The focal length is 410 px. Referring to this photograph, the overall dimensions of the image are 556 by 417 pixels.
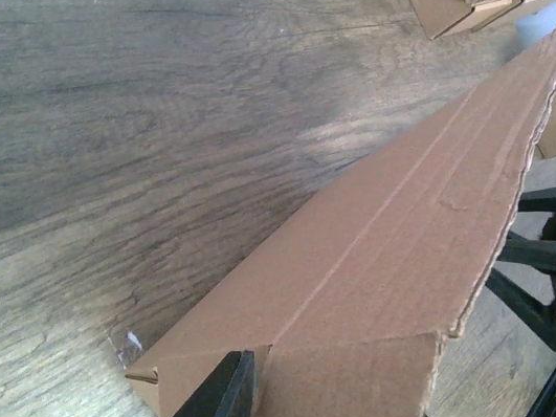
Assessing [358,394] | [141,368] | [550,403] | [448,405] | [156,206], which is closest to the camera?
[358,394]

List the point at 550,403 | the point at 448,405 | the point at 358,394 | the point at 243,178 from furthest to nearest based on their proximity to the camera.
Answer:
the point at 550,403 → the point at 448,405 → the point at 243,178 → the point at 358,394

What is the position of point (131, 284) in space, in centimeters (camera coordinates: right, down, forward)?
(-8.0, 4.2, 22.7)

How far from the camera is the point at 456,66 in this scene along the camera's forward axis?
45.5cm

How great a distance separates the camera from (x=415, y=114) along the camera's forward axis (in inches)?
15.57

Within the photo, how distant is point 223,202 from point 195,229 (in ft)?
0.088

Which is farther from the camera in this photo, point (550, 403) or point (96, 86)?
point (550, 403)

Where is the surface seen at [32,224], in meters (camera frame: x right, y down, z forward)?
(-0.123, 0.008, 0.209)

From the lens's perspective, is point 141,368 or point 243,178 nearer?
point 141,368

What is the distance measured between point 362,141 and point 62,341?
0.855ft

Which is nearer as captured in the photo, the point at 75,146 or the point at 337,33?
the point at 75,146

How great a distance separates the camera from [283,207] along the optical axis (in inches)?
11.43

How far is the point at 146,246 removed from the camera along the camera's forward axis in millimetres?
236

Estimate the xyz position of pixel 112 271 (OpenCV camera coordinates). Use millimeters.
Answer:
(-89, 34, 223)

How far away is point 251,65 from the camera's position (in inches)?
12.00

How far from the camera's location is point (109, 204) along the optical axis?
9.08 inches

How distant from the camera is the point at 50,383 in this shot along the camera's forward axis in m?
0.197

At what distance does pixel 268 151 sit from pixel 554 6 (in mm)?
542

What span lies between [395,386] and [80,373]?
0.622ft

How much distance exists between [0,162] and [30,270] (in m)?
0.056

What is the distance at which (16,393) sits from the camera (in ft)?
0.622

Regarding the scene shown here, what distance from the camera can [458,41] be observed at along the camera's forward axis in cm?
47.0

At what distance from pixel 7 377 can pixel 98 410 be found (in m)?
0.044
